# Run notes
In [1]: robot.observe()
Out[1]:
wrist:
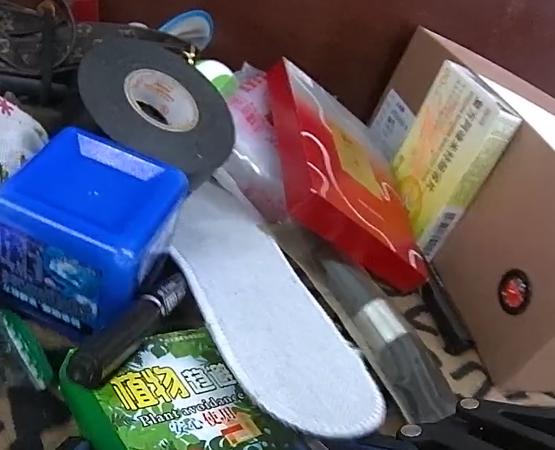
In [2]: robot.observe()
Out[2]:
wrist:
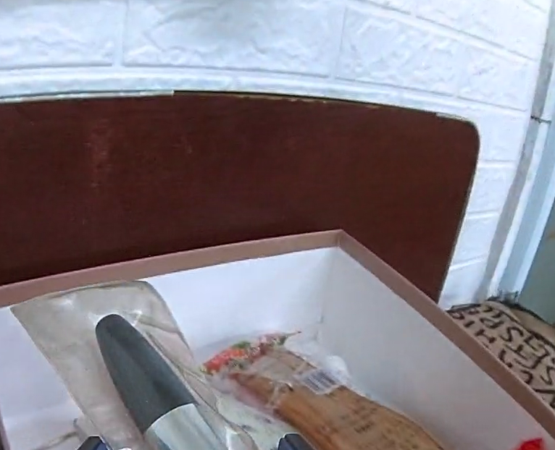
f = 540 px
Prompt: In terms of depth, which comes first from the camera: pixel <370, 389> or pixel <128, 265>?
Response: Pixel <128, 265>

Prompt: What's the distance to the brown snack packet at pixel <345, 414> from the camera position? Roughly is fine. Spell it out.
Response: Three hundred sixty-two millimetres

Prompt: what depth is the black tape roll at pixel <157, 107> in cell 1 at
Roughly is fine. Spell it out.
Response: Two hundred twenty-four millimetres

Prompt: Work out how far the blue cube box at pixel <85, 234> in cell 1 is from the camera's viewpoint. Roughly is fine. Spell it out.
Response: One hundred fifty-six millimetres

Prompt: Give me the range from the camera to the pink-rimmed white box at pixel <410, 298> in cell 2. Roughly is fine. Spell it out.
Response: Three hundred ninety-nine millimetres

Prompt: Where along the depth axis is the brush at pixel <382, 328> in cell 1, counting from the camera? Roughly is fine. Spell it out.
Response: Two hundred forty millimetres

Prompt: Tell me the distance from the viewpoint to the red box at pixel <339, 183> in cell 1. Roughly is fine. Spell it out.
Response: Two hundred eighty-three millimetres

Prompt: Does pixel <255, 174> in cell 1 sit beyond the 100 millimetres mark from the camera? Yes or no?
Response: Yes

